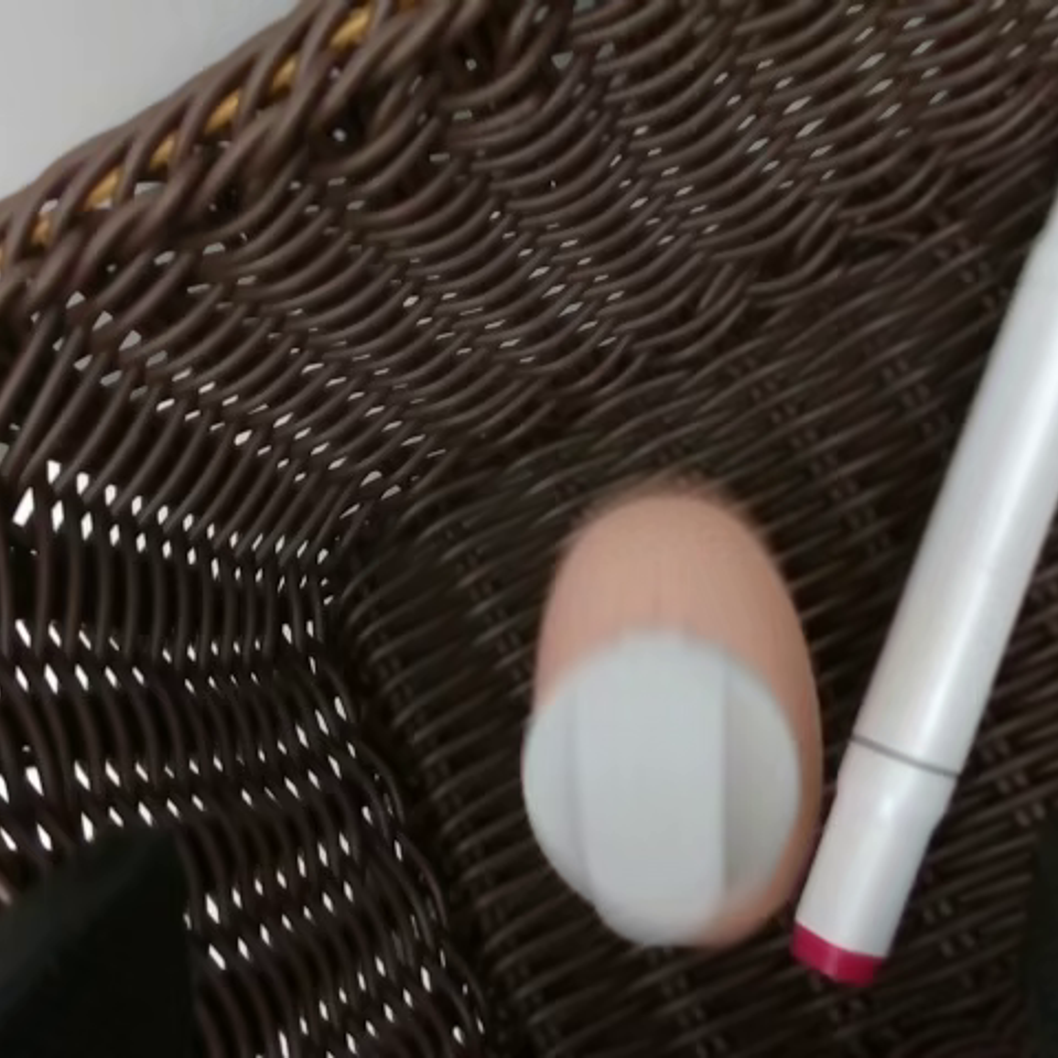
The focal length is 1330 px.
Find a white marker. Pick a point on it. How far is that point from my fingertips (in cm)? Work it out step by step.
Where the fingertips would meet: pixel (604, 864), depth ≈ 12.4 cm
White marker: pixel (995, 519), depth ≈ 21.7 cm
Ahead = object depth − fingertip depth = 21.7 − 12.4 = 9.3 cm
Right of the fingertips ≈ 6.6 cm
Down from the fingertips ≈ -3.3 cm
Distance = √(ahead² + right² + down²) = √(9.3² + 6.6² + (-3.3)²) = 11.9 cm
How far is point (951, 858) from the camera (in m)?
0.229
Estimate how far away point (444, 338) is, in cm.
23.2
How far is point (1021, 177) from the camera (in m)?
0.237
